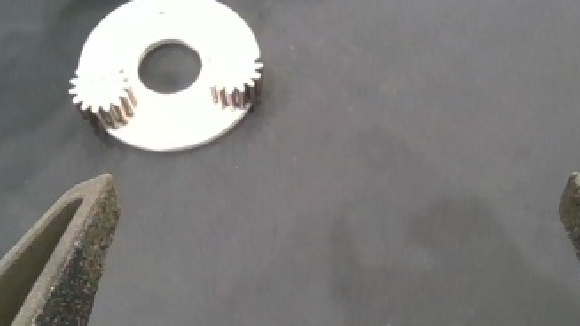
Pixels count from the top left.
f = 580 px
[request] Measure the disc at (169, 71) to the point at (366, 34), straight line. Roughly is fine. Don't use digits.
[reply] Six inches.
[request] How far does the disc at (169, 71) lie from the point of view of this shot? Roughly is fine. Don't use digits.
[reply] Eighteen inches.
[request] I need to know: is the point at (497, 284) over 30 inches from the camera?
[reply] Nope.
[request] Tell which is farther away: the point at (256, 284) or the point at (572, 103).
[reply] The point at (572, 103).
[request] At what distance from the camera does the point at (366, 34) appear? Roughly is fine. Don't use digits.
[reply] Nineteen inches.
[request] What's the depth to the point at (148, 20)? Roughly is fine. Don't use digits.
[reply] Eighteen inches.
